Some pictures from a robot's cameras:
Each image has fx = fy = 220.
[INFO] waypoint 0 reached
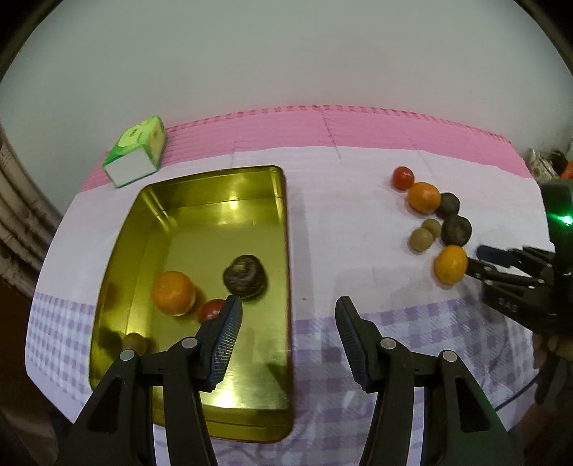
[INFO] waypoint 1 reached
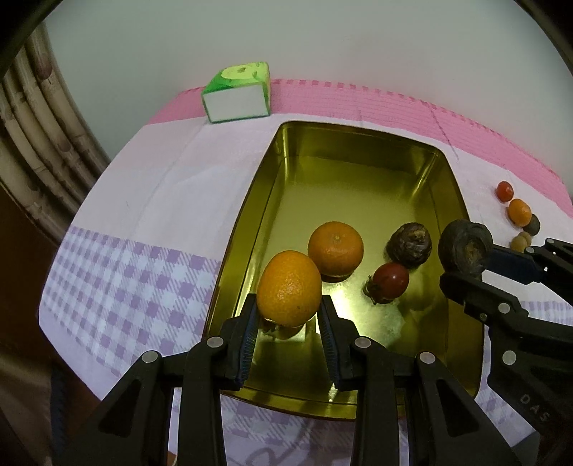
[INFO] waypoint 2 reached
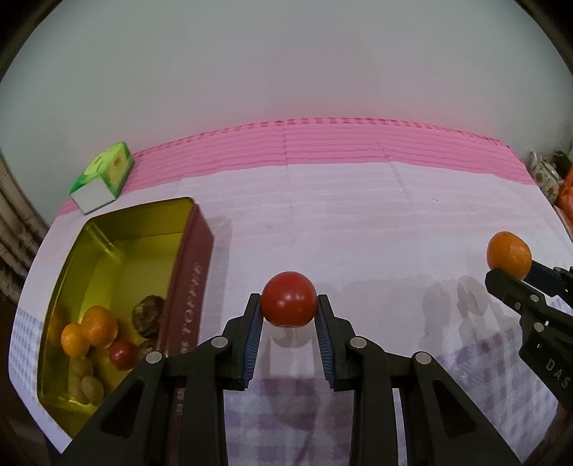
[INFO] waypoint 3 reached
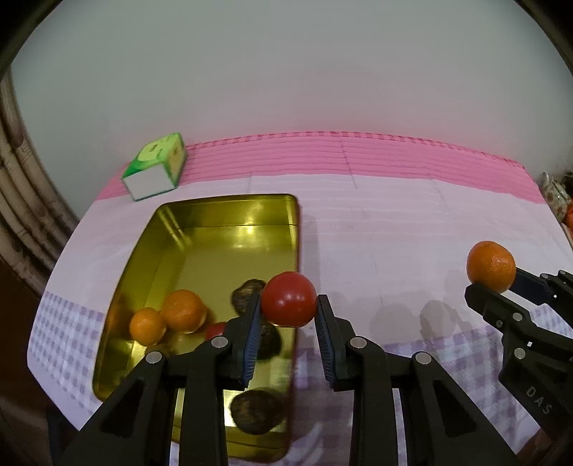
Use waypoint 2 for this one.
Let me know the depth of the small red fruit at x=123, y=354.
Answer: 4.7 in
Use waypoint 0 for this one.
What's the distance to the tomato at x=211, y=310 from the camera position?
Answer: 6.4 in
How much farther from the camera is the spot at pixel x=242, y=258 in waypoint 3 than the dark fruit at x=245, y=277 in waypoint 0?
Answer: 2.3 in
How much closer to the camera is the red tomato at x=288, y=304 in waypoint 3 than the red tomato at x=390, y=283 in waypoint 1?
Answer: 1.6 in
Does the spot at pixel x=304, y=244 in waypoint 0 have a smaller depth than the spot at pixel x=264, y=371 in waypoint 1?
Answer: No
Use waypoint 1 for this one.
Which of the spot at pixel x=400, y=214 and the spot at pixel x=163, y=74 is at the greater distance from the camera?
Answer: The spot at pixel x=163, y=74
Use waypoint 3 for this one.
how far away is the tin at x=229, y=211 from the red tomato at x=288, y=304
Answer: 6.9 in
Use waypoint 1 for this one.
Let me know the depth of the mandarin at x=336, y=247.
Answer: 5.9 in
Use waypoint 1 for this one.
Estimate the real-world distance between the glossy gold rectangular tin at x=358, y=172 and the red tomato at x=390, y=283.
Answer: 5.2 in
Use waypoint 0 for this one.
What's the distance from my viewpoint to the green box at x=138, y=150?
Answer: 10.7 in
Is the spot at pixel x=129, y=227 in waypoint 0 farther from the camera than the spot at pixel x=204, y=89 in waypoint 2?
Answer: No
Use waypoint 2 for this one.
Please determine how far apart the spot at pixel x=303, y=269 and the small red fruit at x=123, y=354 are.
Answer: 6.7 in
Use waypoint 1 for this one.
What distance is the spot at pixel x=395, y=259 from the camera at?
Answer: 6.8 in
